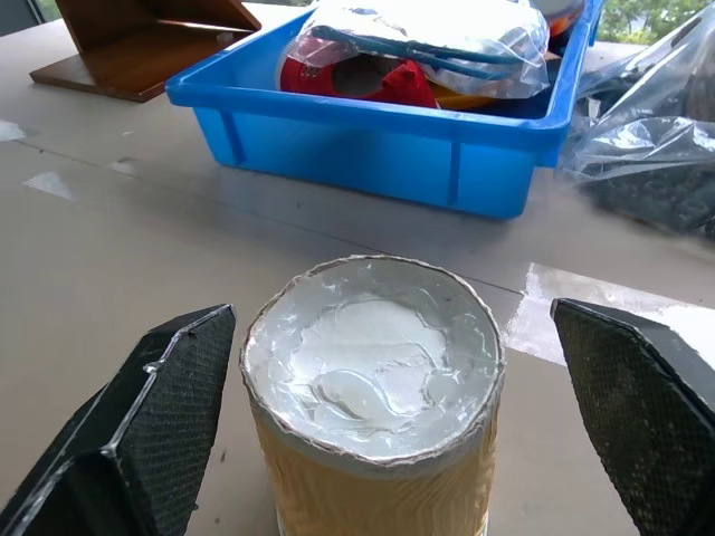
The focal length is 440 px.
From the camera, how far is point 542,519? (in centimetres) ~12.5cm
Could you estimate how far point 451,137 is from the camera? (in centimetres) ~22.0cm
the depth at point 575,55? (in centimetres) ~26.5cm
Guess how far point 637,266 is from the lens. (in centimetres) ~21.2cm
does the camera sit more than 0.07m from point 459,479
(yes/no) yes
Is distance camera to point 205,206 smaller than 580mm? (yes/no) yes
